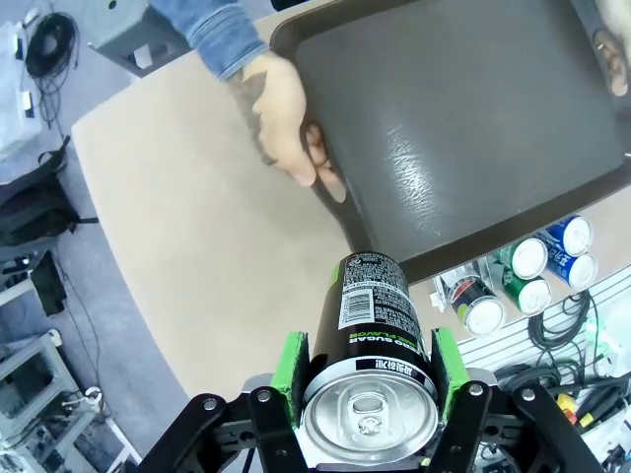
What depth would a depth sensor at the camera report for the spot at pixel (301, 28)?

13 in.

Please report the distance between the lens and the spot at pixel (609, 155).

13 in.

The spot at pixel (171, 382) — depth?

67 in.

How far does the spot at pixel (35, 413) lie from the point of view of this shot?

55 in.

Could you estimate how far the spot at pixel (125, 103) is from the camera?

20 in.

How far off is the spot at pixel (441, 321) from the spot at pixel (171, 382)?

64 in.

